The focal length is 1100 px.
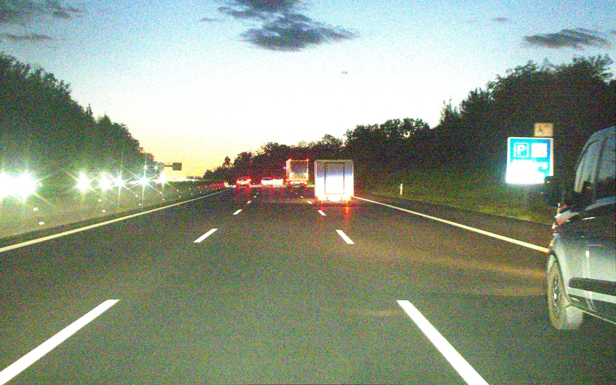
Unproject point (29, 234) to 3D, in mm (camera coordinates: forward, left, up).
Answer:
(27571, 6921, -1138)

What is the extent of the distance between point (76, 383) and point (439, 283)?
27.6 ft

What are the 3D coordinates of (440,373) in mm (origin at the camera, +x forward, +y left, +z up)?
(8543, -1049, -1430)

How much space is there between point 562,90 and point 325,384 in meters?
65.1

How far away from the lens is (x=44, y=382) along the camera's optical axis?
26.3 feet

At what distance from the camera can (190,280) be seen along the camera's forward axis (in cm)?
1570

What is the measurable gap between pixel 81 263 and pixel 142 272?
2.47 metres

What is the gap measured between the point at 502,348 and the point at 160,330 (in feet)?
10.9

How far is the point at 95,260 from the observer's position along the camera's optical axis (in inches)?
755

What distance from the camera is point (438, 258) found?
2019 centimetres

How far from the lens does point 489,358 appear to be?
934 centimetres

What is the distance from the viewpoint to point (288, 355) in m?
9.29

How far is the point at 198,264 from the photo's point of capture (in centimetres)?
1852

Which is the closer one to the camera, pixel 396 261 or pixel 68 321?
pixel 68 321

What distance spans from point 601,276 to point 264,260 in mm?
10622

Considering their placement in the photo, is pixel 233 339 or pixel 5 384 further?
pixel 233 339

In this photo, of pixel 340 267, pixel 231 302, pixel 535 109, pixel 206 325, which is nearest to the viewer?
pixel 206 325

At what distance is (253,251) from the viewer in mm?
21816

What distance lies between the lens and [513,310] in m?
12.6

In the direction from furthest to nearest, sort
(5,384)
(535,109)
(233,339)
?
(535,109) > (233,339) > (5,384)

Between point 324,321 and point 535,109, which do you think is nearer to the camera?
point 324,321

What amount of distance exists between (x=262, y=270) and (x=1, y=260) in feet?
15.8

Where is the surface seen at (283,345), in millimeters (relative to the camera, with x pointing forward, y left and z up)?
(9816, 199, -1394)
